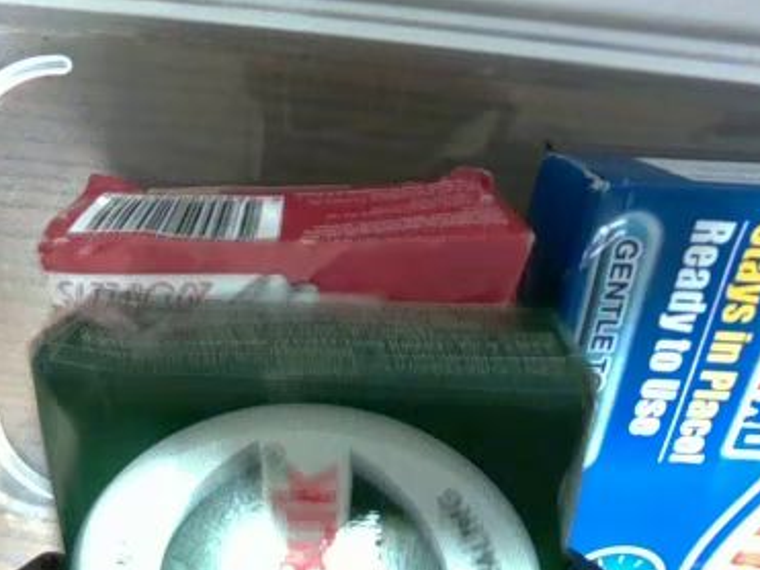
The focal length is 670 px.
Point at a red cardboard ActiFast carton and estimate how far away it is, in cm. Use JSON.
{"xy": [420, 242], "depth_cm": 8.9}
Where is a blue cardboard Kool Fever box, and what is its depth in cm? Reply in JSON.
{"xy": [740, 275], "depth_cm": 9.3}
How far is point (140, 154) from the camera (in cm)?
12.3
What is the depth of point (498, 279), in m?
0.09
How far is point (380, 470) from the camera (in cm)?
7.2
